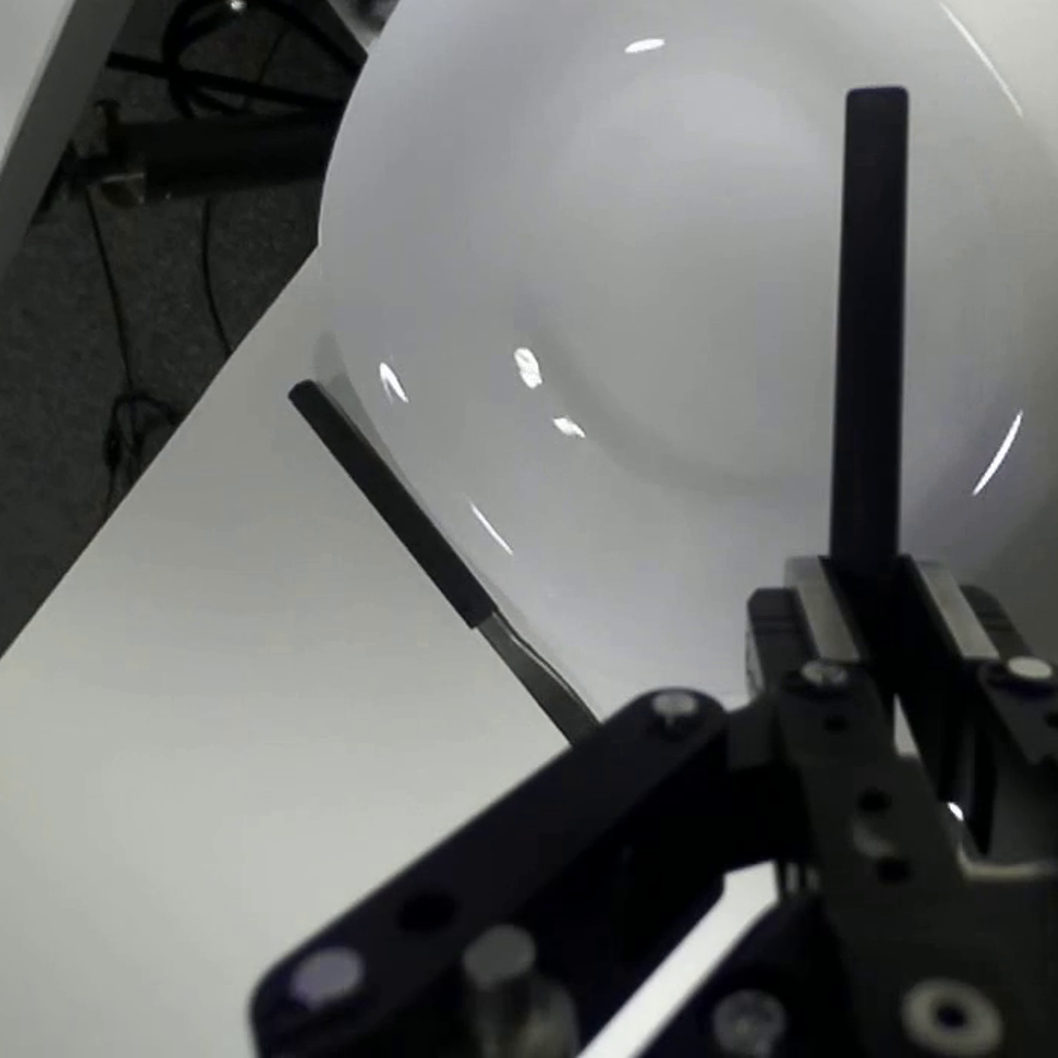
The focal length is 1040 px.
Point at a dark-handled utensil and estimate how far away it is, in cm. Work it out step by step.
Location: (873, 331)
Edge pixels: (863, 572), (875, 87)
Span in the image = sqrt((875 - 863)^2 + (572 - 87)^2) = 485 px
Real span ≈ 7.7 cm
Depth = focal length * real span / span in the image = 1040 * 7.7 / 485 = 16.5 cm
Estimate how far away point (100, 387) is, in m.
1.59
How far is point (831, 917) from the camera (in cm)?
8.1
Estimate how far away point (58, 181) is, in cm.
45.3
